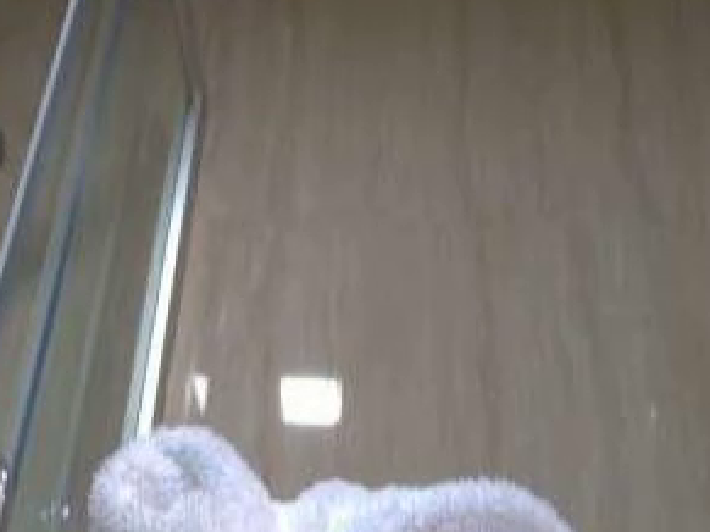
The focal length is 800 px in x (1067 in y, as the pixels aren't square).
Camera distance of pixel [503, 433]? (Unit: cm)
129
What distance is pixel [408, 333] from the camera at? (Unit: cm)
137
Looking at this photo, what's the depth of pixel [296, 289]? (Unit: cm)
140
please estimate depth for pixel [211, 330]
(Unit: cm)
136
